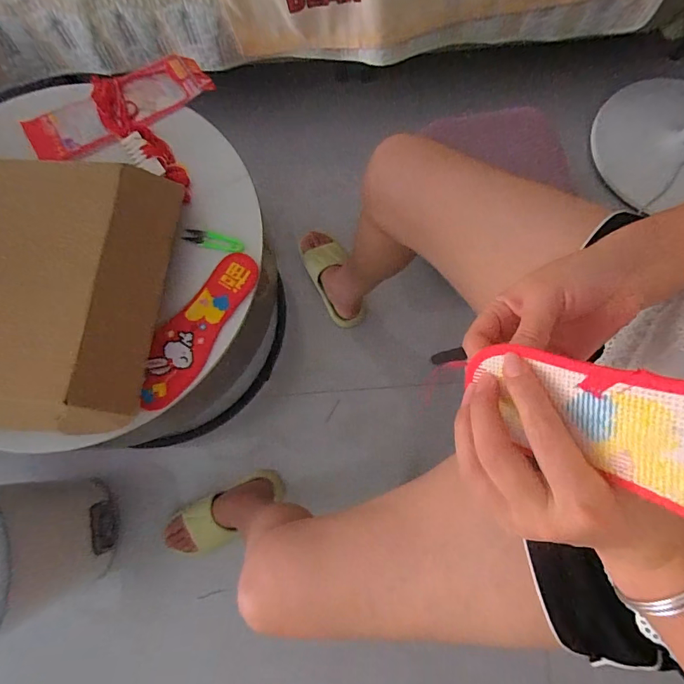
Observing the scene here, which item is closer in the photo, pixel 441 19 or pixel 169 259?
pixel 169 259

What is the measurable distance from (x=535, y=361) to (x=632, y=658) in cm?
30.4

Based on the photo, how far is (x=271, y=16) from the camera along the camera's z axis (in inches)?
30.30

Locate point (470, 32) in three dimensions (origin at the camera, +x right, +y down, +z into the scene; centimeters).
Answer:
(26.1, -62.8, 85.7)

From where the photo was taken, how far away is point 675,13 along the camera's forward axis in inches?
34.37

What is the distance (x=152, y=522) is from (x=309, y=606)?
564 mm

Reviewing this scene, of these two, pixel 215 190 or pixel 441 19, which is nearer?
pixel 215 190

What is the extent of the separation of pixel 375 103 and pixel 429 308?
22.48 inches

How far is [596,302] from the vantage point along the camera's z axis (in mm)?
265

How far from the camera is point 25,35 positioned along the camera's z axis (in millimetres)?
769

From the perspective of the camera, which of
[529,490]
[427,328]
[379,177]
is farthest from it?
[427,328]

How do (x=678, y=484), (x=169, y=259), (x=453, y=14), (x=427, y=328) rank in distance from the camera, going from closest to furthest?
(x=678, y=484) < (x=169, y=259) < (x=453, y=14) < (x=427, y=328)

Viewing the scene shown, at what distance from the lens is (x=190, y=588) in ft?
2.67

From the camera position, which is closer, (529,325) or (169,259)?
(529,325)

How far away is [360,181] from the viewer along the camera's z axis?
1.29 metres

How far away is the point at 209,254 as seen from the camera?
0.62 meters

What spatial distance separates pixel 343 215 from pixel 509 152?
1.811 feet

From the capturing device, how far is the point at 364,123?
116.7cm

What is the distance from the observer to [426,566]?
0.38 m

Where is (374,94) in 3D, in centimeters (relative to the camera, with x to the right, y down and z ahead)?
(8.4, -65.3, 111.2)

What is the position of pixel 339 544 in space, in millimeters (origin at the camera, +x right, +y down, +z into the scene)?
(-2, 203, 423)

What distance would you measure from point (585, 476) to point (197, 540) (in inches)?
30.11

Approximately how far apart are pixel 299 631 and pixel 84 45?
1.03 metres
